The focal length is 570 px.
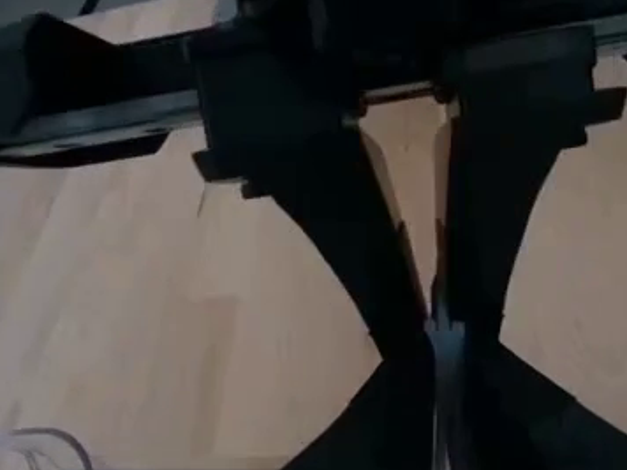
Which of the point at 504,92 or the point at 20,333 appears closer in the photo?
the point at 504,92

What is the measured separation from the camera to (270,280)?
0.358 m

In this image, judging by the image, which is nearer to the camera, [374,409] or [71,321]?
[374,409]

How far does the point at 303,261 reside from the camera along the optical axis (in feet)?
1.173

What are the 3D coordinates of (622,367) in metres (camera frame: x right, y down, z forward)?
(0.148, 0.063, 0.253)

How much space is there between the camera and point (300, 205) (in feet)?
0.350

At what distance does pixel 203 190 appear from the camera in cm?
42.9

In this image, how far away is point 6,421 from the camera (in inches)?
14.14

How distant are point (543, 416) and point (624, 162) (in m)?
0.308

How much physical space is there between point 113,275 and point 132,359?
2.88 inches

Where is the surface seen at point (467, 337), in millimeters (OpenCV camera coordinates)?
(27, 18, 98)

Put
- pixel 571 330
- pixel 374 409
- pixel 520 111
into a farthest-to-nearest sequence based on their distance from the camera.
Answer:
pixel 571 330, pixel 520 111, pixel 374 409

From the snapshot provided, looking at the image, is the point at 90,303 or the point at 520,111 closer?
the point at 520,111

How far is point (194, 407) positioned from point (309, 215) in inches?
9.60

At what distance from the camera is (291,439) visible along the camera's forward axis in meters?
0.290

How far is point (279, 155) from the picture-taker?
10.3 cm

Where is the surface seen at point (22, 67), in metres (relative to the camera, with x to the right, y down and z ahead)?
(-0.047, -0.027, 0.102)

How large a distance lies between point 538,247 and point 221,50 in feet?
0.825

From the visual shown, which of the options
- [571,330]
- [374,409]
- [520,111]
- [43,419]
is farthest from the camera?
[43,419]

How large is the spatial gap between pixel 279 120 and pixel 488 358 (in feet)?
0.178

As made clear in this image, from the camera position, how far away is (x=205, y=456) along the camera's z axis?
11.83 inches

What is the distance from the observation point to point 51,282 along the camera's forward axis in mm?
421

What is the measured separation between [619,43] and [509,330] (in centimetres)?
20.6
